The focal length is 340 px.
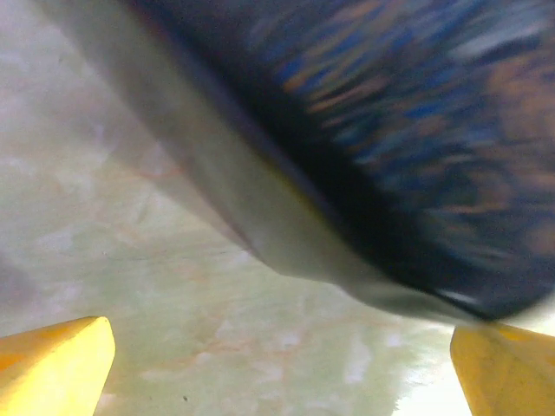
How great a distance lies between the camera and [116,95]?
0.11m

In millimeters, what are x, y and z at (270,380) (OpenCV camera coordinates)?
(-2, 54, 106)

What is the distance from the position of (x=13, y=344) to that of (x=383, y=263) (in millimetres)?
105

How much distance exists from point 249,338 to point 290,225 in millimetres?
39

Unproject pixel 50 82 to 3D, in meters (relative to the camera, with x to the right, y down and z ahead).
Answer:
(-0.075, -0.041, 0.112)

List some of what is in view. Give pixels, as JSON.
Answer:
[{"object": "painted box", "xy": [416, 130]}]

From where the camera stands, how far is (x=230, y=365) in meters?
0.10

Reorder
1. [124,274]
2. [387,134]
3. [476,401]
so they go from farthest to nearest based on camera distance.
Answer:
1. [387,134]
2. [124,274]
3. [476,401]

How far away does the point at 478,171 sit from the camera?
0.14 m

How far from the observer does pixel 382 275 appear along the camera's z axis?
0.383 ft

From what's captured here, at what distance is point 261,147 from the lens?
0.399 feet

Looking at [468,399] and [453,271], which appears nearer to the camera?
[468,399]

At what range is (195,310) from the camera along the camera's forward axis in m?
0.11

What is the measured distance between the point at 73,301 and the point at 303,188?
81 millimetres

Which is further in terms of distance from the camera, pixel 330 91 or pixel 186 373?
pixel 330 91

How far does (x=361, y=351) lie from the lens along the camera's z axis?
11.2 centimetres

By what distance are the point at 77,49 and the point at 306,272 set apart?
0.11 metres

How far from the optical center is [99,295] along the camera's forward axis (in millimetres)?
103
